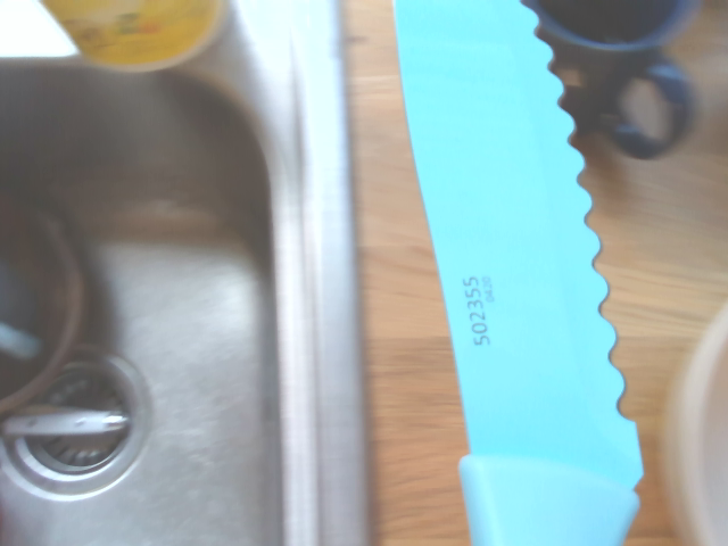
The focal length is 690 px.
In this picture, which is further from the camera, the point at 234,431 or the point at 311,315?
the point at 234,431

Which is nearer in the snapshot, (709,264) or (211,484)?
(709,264)

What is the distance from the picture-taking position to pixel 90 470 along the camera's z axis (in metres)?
0.552

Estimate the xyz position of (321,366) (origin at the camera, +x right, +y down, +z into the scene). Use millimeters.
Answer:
(-22, 50, 344)

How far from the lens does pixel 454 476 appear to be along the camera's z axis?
339 millimetres

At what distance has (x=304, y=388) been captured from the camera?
342 mm

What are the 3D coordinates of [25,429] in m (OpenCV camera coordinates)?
(-0.272, 0.131, 0.558)

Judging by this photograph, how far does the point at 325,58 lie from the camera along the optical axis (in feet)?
1.231

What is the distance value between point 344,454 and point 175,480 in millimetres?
261

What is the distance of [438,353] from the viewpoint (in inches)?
13.79

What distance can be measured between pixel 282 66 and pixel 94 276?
0.284 meters

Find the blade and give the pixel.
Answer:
(512,295)

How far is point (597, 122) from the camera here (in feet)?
1.175

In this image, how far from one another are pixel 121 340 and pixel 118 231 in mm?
89

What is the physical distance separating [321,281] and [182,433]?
26.5 cm

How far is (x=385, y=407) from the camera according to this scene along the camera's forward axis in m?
0.345

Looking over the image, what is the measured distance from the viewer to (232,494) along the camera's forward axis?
0.538m
